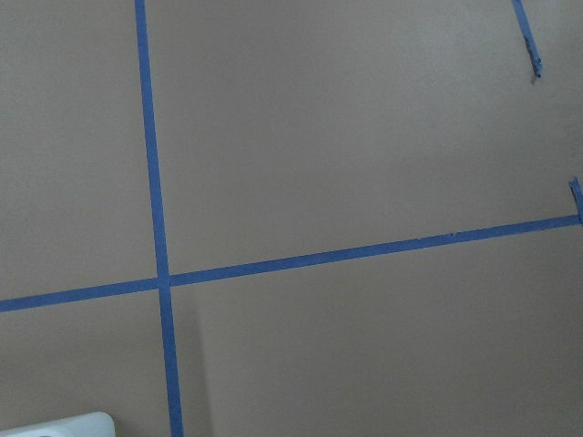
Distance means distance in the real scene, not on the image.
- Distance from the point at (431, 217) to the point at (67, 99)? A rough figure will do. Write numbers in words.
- Three hundred sixty-three millimetres
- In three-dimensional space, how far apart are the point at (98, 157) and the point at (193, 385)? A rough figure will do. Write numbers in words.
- Two hundred twenty-three millimetres
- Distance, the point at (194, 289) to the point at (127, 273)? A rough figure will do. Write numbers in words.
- Sixty millimetres
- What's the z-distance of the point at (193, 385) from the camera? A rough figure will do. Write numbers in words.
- Three hundred fifty-two millimetres
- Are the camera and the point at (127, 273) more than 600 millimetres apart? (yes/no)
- No
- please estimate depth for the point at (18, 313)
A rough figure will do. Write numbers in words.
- Three hundred fifty-seven millimetres
